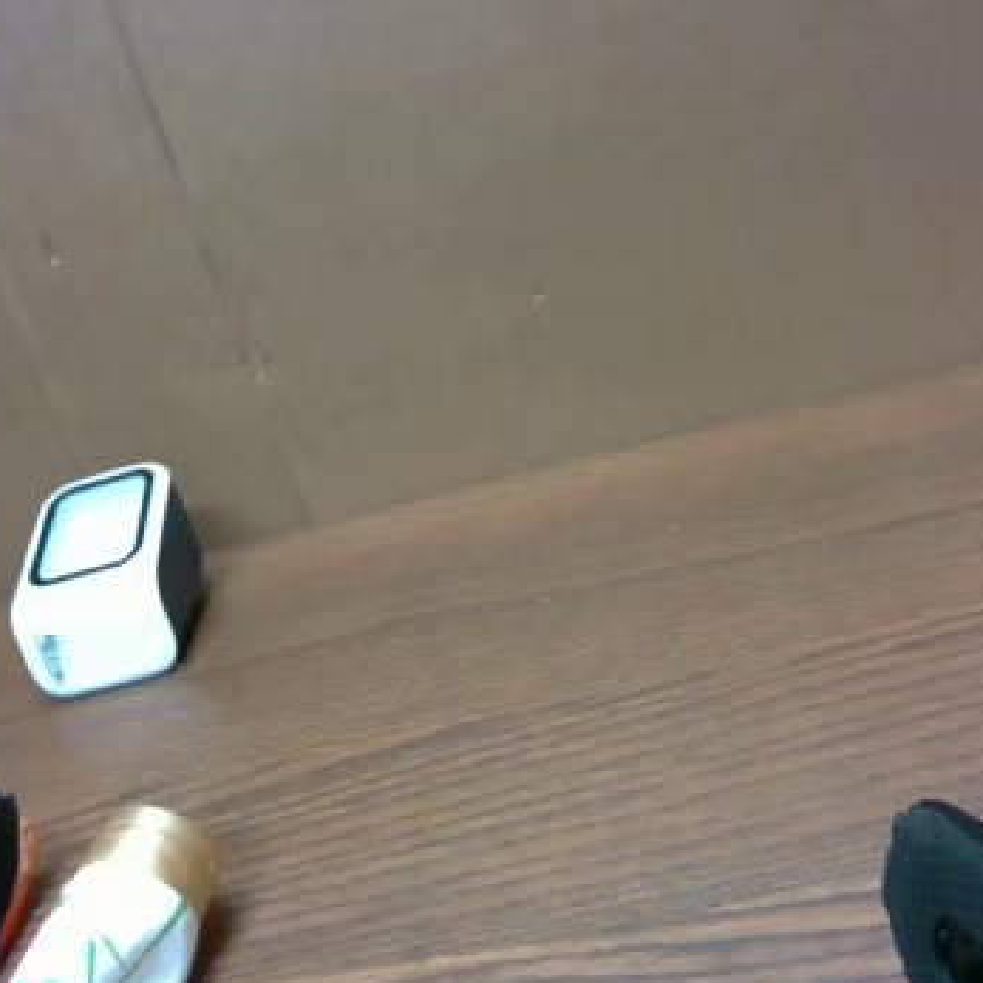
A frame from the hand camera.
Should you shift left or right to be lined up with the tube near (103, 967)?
Left

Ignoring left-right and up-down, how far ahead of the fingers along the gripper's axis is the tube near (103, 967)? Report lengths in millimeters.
127 mm

